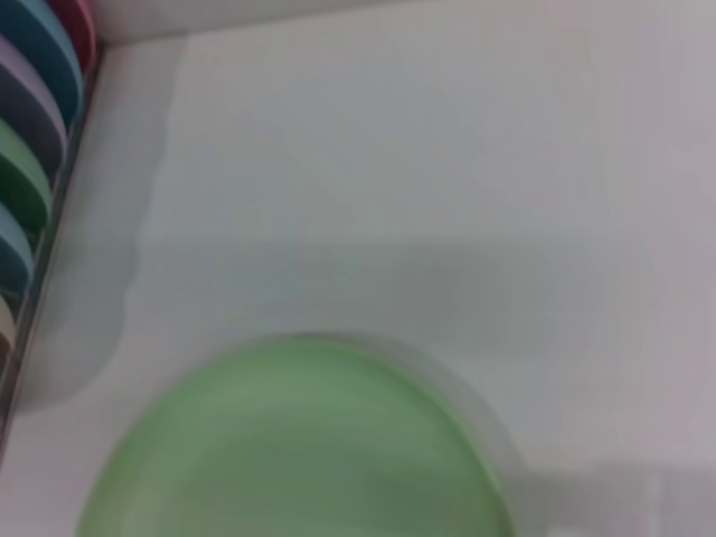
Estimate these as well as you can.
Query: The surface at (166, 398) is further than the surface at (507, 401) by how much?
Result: Roughly 0.054 m
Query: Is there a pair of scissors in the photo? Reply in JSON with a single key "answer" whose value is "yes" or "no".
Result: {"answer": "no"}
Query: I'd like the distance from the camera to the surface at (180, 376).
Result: Roughly 0.369 m
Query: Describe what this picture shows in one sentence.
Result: A green plate-like dish lies on a pale surface, with a row of differently coloured dishes standing on edge along the left side.
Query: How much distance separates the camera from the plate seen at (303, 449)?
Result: Roughly 0.320 m
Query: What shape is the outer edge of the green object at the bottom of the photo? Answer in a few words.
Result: Round, like a circle
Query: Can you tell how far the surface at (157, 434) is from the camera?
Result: Roughly 0.351 m
